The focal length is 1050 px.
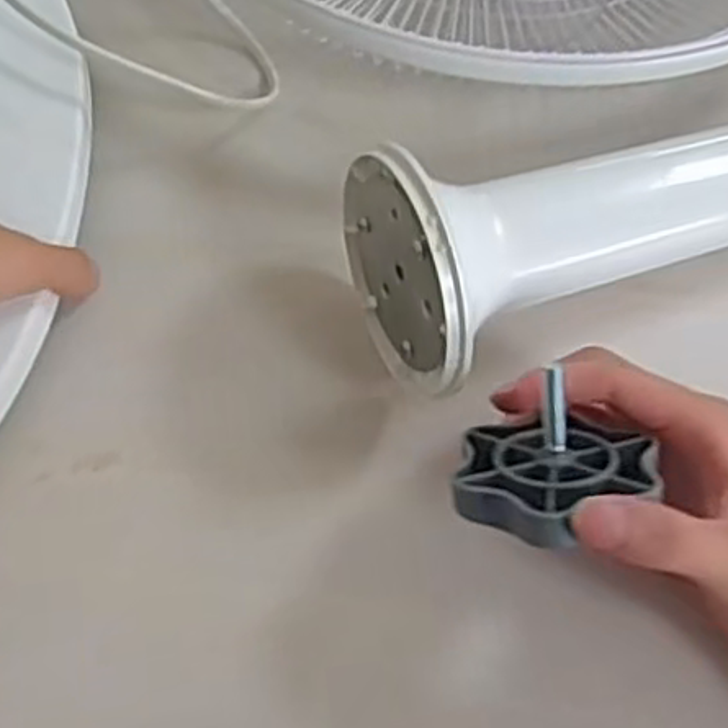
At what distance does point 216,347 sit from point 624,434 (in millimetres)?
183

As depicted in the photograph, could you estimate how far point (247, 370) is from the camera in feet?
1.550

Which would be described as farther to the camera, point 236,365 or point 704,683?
point 236,365

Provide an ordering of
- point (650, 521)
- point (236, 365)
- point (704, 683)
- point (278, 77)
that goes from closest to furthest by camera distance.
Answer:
point (650, 521) → point (704, 683) → point (236, 365) → point (278, 77)

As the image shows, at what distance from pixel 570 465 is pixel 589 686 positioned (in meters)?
0.103

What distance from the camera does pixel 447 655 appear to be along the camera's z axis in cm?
44.0

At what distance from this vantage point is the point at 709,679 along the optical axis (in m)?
0.427

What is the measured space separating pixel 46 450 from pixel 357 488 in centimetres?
13.3

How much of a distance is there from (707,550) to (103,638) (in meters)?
0.233

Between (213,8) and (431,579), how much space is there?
0.313 meters

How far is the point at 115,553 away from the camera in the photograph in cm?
44.0

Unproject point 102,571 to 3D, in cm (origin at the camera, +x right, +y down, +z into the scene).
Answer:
(-10.7, 8.4, 43.7)

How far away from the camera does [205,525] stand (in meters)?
0.448

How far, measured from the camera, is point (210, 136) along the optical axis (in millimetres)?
515

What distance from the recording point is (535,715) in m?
0.433

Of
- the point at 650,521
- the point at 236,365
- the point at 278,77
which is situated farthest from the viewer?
the point at 278,77

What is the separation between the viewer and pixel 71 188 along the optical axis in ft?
1.520

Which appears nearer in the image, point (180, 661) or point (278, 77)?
point (180, 661)

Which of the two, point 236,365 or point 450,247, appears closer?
point 450,247

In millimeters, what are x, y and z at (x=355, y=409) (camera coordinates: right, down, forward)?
(-4, 20, 468)

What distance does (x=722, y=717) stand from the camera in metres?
0.423

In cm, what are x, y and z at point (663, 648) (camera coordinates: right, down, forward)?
(11.9, 11.2, 43.3)

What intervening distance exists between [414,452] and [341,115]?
179 millimetres
